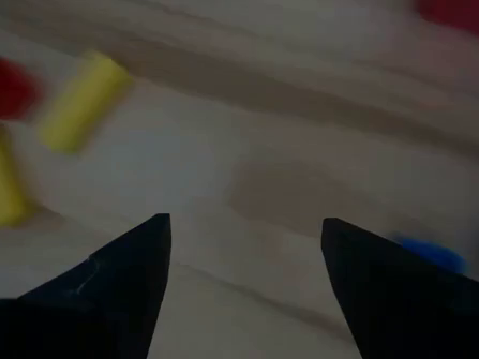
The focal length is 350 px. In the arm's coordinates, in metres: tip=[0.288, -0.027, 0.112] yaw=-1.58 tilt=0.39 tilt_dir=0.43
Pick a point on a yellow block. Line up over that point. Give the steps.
Yellow block: pixel (84, 102)
Spot straight below the gripper: (266, 194)
Error right in the picture: about -0.123 m
Error up in the picture: about 0.062 m
Picture right, in the arm's axes = (cos(yaw), sin(yaw)) = (cos(-1.58), sin(-1.58)) = (-0.009, -1.000)
Picture up, in the arm's axes = (-sin(yaw), cos(yaw)) = (1.000, -0.009)
Move = error right * picture right + error up * picture up = -0.123 * (-0.009, -1.000) + 0.062 * (1.000, -0.009) = (0.063, 0.122) m
Goal = tip + move = (0.288, -0.027) + (0.063, 0.122) = (0.351, 0.095) m
Length of the move = sqrt(0.063^2 + 0.122^2) = 0.137 m
Lined up before moving (within 0.02 m)? 0.137 >= 0.02, so no
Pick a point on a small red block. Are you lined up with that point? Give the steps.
Small red block: pixel (3, 87)
Spot straight below the gripper: (266, 194)
Error right in the picture: about -0.176 m
Error up in the picture: about 0.071 m
Picture right, in the arm's axes = (cos(yaw), sin(yaw)) = (cos(-1.58), sin(-1.58)) = (-0.009, -1.000)
Picture up, in the arm's axes = (-sin(yaw), cos(yaw)) = (1.000, -0.009)
Move = error right * picture right + error up * picture up = -0.176 * (-0.009, -1.000) + 0.071 * (1.000, -0.009) = (0.073, 0.175) m
Goal = tip + move = (0.288, -0.027) + (0.073, 0.175) = (0.361, 0.148) m
Length of the move = sqrt(0.073^2 + 0.175^2) = 0.190 m
Lined up (within 0.02 m)? 0.190 >= 0.02, so no
